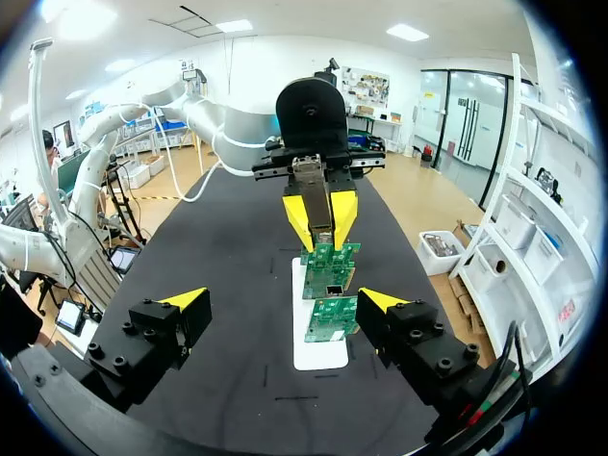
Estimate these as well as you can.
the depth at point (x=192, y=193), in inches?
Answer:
24.5in
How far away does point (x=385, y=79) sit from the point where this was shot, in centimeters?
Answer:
315.1cm
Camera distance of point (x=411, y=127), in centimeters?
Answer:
375.5cm
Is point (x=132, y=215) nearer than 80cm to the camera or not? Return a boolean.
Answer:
false
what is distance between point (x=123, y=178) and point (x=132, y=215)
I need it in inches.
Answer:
64.7in
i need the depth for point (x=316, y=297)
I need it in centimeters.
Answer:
30.8cm
